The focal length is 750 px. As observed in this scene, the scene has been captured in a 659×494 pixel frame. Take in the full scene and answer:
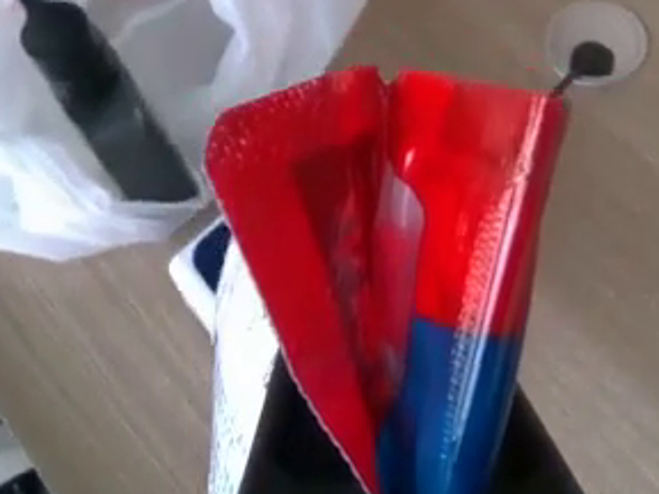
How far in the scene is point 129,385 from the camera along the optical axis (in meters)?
0.403

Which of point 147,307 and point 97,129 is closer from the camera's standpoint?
point 97,129

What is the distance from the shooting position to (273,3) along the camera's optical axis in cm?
40.4

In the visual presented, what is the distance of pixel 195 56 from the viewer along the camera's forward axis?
0.472 meters

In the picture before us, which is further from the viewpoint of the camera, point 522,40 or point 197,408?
point 522,40

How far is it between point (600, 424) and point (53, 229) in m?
0.300

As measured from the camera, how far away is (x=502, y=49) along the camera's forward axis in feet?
1.498

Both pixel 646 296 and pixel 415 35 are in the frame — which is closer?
pixel 646 296

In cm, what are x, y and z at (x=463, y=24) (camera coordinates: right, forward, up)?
(8.1, 46.7, 13.5)

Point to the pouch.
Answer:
(399,280)

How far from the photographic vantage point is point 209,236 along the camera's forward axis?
37.0 cm

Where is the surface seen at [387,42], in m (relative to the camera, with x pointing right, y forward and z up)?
(0.036, 0.469, 0.125)

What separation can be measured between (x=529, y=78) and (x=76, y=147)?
258 millimetres

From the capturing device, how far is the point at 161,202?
0.403 m

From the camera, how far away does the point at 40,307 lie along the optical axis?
42.6 cm

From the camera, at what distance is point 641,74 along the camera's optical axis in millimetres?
440

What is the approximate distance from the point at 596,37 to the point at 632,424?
22.4 centimetres

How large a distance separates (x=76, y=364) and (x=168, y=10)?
0.236m
